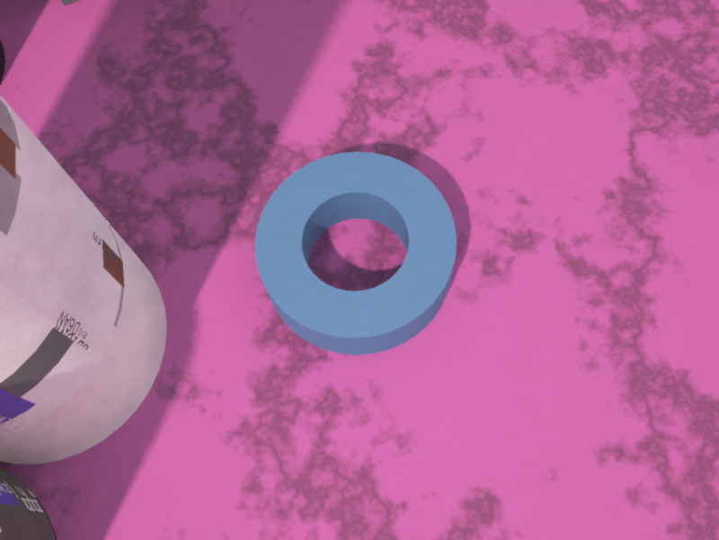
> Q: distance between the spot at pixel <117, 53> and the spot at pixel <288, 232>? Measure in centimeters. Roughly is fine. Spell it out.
Eleven centimetres.
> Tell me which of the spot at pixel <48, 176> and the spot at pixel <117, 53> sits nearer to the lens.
The spot at pixel <48, 176>.
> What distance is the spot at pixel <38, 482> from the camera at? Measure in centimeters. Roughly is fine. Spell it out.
Twenty-two centimetres.
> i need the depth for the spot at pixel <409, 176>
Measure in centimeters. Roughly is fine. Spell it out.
Twenty-three centimetres.
